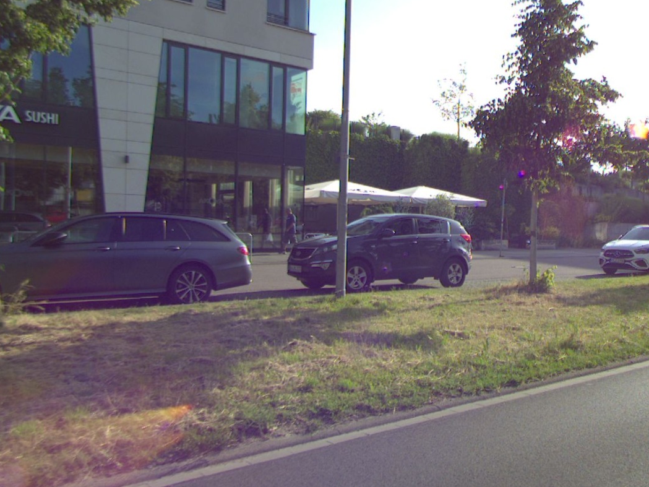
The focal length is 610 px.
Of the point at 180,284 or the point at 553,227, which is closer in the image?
the point at 180,284

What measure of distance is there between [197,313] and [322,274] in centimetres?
355

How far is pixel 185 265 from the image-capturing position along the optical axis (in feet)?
34.2

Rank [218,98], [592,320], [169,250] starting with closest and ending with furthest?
[592,320] < [169,250] < [218,98]

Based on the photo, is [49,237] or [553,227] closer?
[49,237]

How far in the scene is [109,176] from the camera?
68.1 feet

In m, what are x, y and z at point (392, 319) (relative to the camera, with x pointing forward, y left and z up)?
(8.74, -0.98, -1.04)

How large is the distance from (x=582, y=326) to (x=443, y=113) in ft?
116

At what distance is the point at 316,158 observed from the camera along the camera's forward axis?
3784 cm

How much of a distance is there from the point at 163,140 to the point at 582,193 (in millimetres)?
27905

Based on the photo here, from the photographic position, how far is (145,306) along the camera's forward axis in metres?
9.42

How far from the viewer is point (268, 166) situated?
2417cm

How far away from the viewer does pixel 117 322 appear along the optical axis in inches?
321

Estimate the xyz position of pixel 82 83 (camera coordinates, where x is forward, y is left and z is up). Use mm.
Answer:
(20357, 7343, 4781)

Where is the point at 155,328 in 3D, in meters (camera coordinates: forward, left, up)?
(8.03, 2.03, -1.00)

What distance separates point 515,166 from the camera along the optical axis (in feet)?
36.9

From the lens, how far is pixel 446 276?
44.0ft

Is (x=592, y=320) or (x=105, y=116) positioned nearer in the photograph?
(x=592, y=320)

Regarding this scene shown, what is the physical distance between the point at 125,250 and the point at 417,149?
31.6 meters

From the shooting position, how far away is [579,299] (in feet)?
36.1

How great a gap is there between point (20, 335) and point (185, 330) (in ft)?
5.48

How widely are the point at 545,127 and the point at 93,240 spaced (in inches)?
306

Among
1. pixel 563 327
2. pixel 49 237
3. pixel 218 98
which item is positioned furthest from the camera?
pixel 218 98
